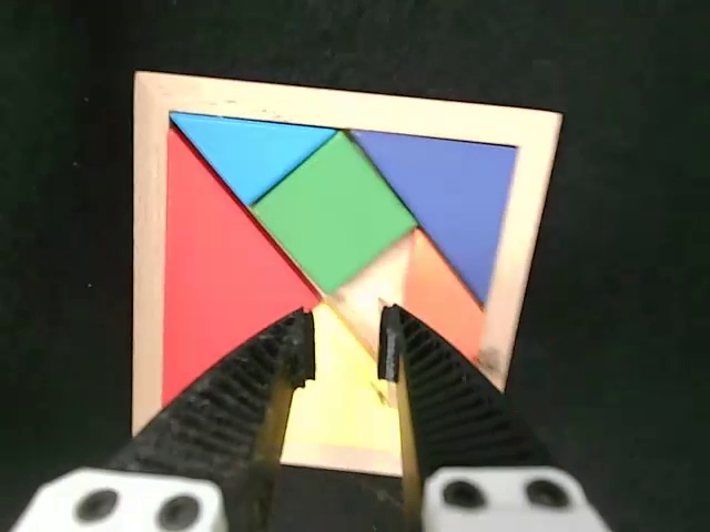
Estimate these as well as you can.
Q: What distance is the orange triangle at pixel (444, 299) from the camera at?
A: 16.6 cm.
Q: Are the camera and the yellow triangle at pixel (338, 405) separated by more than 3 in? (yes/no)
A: Yes.
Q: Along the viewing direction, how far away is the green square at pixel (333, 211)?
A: 15.9 cm.
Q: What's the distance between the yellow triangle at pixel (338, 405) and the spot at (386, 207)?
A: 7.0 cm.
